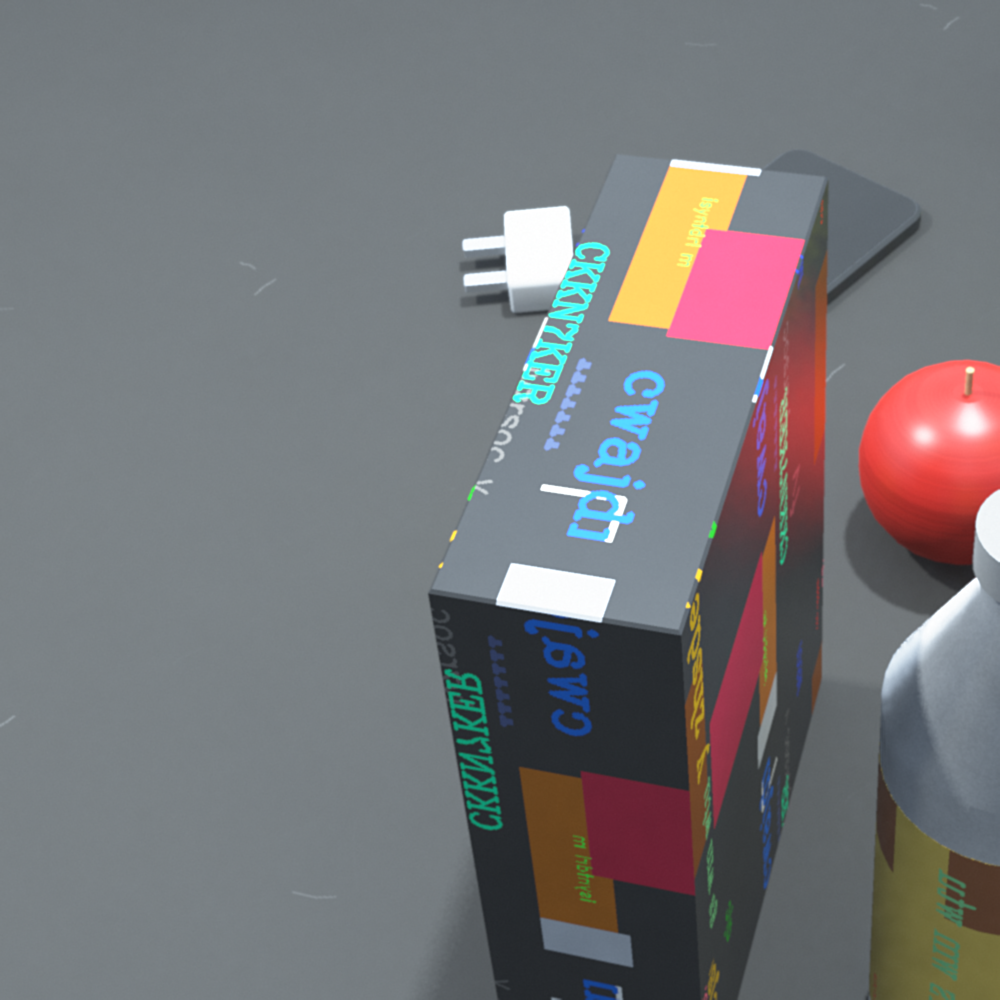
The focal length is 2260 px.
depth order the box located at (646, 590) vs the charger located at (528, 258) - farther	charger
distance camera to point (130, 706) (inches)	30.3
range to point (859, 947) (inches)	26.7
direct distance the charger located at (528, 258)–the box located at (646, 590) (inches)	15.9
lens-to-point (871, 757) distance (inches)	28.6
